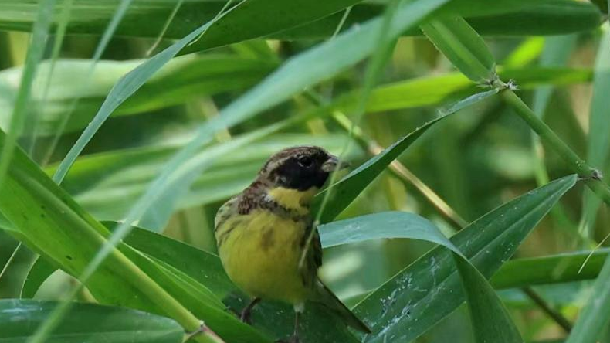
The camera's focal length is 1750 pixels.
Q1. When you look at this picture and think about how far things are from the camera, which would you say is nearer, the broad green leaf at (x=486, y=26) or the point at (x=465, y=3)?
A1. The point at (x=465, y=3)

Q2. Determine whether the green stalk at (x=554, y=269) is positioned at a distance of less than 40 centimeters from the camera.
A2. Nope

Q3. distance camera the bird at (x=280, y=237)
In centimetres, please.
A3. 86.5 centimeters

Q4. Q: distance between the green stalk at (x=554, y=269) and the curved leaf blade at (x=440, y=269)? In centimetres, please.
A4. 10.3 centimeters

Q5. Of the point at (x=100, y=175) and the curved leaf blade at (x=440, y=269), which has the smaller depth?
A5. The curved leaf blade at (x=440, y=269)

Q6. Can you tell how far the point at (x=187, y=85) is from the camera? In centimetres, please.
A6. 92.8 centimeters

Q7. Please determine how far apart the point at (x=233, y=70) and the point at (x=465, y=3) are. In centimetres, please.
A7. 36.5 centimeters

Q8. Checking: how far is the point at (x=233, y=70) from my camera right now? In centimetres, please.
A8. 92.4 centimeters

